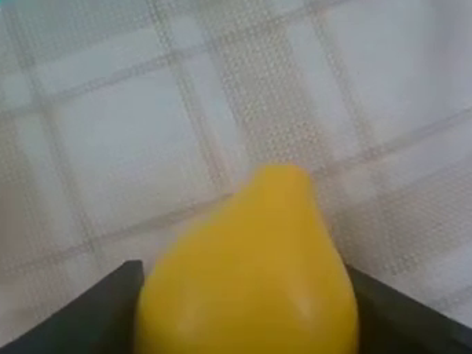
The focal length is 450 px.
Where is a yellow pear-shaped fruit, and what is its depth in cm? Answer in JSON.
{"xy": [247, 317], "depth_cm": 7.4}
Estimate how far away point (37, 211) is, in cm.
11.7
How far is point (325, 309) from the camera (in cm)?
7.6
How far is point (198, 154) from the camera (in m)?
0.113
